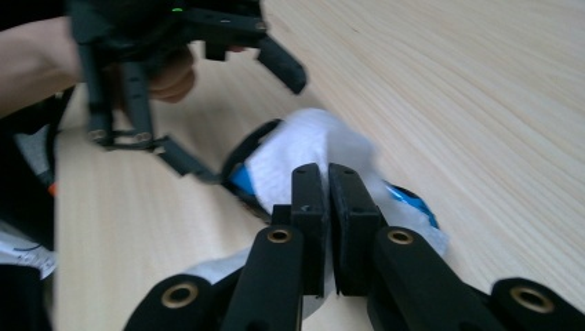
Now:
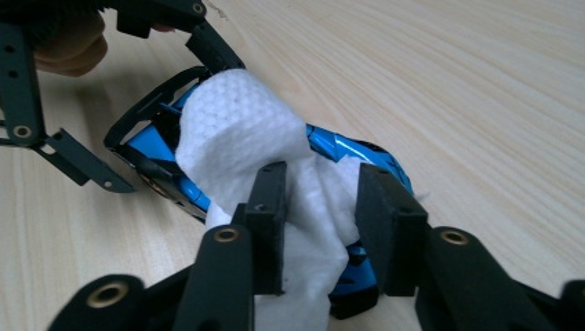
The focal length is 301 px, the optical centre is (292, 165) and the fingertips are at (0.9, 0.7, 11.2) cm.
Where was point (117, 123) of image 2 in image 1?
[225, 161]
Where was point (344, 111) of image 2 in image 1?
[381, 148]
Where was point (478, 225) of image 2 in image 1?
[476, 248]
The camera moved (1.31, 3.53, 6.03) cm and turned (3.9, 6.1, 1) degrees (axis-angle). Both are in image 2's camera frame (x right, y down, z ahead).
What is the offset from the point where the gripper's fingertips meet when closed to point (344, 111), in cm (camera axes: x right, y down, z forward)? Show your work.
In image 1: (381, 148)
Lens distortion: small
Without the rotation = (381, 148) rotated by (-3.9, -6.1, -1) degrees = (347, 167)
Parallax in y = 167 − 111 = 56 px
Pixels from centre = 167 − 165 = 2 px
Depth = (focal length × move down − pixels from centre × move ahead) ÷ parallax = (301 × 3.53 − 2 × 6.03) ÷ 56 = (1062.53 − 12.06) ÷ 56 = 1050.47 ÷ 56 = 18.8 cm
Right of the camera = (x − centre x) × depth ÷ focal length = (344 − 292) × 18.8 ÷ 301 = 3.2 cm
Down from the camera = (y − centre y) × depth ÷ focal length = (111 − 165) × 18.8 ÷ 301 = -3.4 cm
From the fingertips = (right, down, depth) − fingertips = (3.2, -3.4, 18.8) − (0.9, 0.7, 11.2) = (2.3, -4.1, 7.6) cm
Is that point where the fingertips would close? no
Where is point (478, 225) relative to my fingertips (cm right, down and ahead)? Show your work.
In image 1: (476, 248)
Lens distortion: small
Without the rotation = (476, 248) rotated by (-3.9, -6.1, -1) degrees = (439, 262)
Parallax in x = 439 − 478 = -39 px
Pixels from centre = 439 − 292 = 147 px
Depth = (focal length × move right − pixels from centre × move ahead) ÷ parallax = (301 × 1.31 − 147 × 6.03) ÷ (-39) = (394.31 − 886.41) ÷ (-39) = -492.1 ÷ (-39) = 12.6 cm
Right of the camera = (x − centre x) × depth ÷ focal length = (478 − 292) × 12.6 ÷ 301 = 7.8 cm
Down from the camera = (y − centre y) × depth ÷ focal length = (225 − 165) × 12.6 ÷ 301 = 2.5 cm
From the fingertips = (right, down, depth) − fingertips = (7.8, 2.5, 12.6) − (0.9, 0.7, 11.2) = (6.9, 1.8, 1.4) cm
Is that point where the fingertips would close? no
